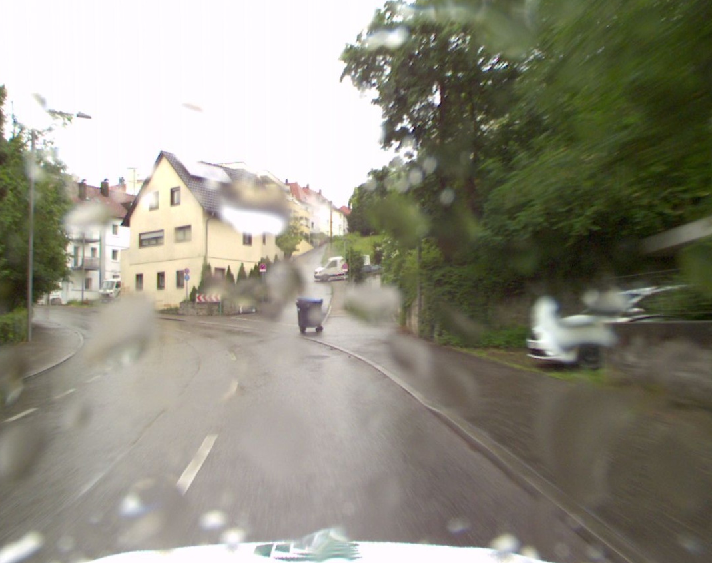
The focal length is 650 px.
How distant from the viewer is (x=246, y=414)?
343 inches

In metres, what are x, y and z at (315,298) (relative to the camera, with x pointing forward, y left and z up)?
(25.97, 1.81, -0.70)

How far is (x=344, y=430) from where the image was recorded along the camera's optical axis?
7.50 m

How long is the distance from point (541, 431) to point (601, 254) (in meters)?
12.9

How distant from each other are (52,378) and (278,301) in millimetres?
33301

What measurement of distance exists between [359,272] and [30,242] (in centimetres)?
3939

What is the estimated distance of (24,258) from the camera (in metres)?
24.0

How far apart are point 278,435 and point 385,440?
1224mm

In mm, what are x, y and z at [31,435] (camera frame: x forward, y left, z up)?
(7374, 3923, -1826)

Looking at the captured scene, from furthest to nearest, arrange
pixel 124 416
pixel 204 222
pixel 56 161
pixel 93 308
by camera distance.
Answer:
pixel 93 308 → pixel 204 222 → pixel 56 161 → pixel 124 416

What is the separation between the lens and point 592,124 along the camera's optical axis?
21.5ft

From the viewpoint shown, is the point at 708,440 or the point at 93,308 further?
the point at 93,308

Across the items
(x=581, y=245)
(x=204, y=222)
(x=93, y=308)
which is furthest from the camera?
(x=93, y=308)

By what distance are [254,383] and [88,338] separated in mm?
15407

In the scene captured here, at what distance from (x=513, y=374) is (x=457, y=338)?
6.48 m

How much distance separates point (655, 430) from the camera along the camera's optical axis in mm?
6941

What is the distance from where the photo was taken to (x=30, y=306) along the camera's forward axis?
24.7 meters

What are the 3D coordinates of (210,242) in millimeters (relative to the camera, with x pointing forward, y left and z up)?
(44513, 10396, 2710)

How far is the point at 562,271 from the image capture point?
1851 centimetres

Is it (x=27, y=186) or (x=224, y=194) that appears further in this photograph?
(x=224, y=194)

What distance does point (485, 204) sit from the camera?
17.5 m

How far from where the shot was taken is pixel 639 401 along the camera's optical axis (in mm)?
8717
